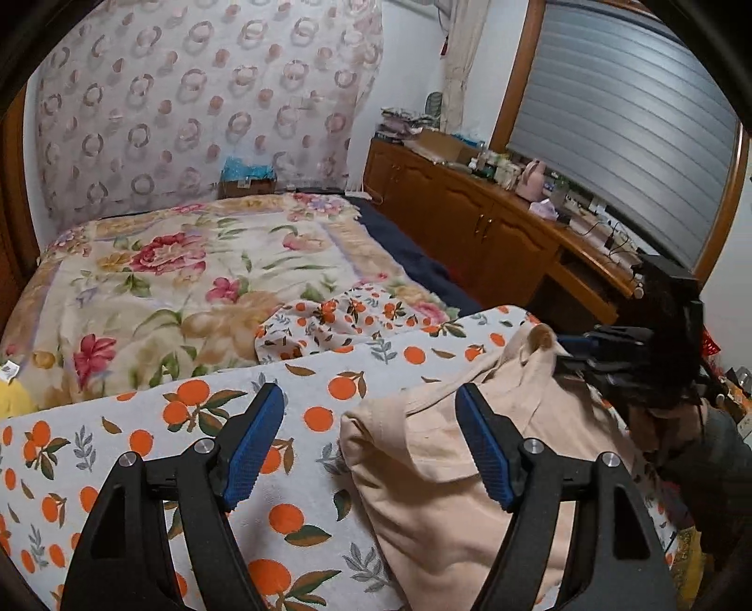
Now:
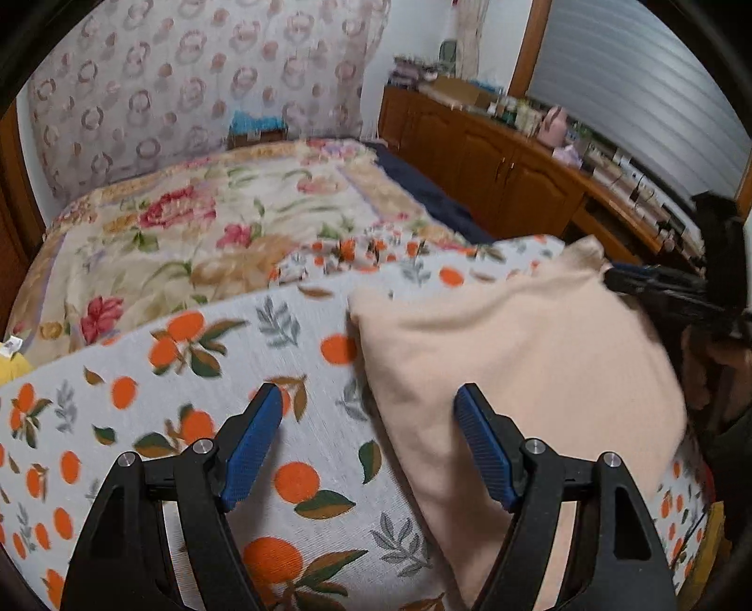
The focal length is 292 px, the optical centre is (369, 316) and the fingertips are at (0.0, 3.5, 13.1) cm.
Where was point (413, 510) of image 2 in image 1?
[375, 543]
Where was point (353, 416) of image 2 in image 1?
[329, 471]
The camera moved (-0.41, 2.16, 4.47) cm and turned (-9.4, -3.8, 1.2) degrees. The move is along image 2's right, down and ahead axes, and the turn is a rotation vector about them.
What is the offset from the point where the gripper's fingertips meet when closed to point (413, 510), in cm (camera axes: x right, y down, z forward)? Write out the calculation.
Same point in image 1: (375, 543)
Lens distortion: too large to triangulate
Estimated depth ≈ 11.7 cm
Right of the camera ≈ 2.1 cm
Down from the camera ≈ 9.4 cm
Offset = (right, down, depth) − fingertips = (2.1, 9.4, 11.7) − (0.0, 3.5, 13.1) = (2.1, 5.9, -1.4) cm
Would the fingertips close on that exact spot? no
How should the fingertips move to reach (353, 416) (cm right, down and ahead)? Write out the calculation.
Same point in image 1: (329, 471)
Lens distortion: too large to triangulate
Estimated depth ≈ 14.2 cm
Right of the camera ≈ -0.8 cm
Down from the camera ≈ 5.1 cm
Offset = (right, down, depth) − fingertips = (-0.8, 5.1, 14.2) − (0.0, 3.5, 13.1) = (-0.8, 1.6, 1.1) cm
Would the fingertips close on that exact spot? no
